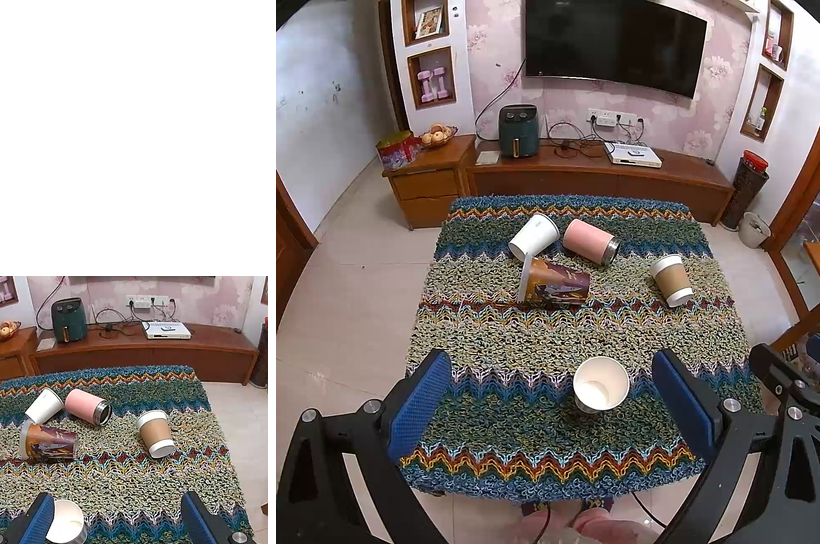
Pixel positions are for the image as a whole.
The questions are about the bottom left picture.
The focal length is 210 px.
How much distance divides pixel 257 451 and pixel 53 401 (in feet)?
4.241

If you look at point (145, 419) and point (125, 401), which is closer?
point (145, 419)

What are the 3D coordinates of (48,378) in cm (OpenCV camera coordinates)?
(-27.2, -10.9, 65.1)

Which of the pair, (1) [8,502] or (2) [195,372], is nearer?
(1) [8,502]

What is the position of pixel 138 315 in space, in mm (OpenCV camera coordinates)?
(46, -771, 1629)

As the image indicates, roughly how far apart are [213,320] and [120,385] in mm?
1487

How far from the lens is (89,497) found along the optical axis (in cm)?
38.3

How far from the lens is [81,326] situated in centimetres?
137.9

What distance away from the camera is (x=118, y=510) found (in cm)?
37.0

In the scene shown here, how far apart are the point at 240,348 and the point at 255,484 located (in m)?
0.980

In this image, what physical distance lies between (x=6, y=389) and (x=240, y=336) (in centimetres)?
177.3

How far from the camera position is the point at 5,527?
326mm

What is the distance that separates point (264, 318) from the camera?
151.5cm

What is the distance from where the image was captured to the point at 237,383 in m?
1.722

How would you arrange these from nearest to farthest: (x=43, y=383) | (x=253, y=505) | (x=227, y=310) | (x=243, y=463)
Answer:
(x=43, y=383) → (x=253, y=505) → (x=243, y=463) → (x=227, y=310)

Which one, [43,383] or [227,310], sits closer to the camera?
[43,383]

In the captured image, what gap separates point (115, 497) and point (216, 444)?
264mm

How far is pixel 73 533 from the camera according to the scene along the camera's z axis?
10.47 inches

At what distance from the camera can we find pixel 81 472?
0.420 metres

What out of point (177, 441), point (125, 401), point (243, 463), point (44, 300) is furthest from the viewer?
point (44, 300)

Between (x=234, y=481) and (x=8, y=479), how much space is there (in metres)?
0.501

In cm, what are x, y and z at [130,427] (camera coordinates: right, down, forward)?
(-0.7, 4.2, 50.8)

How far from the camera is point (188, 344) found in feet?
4.672
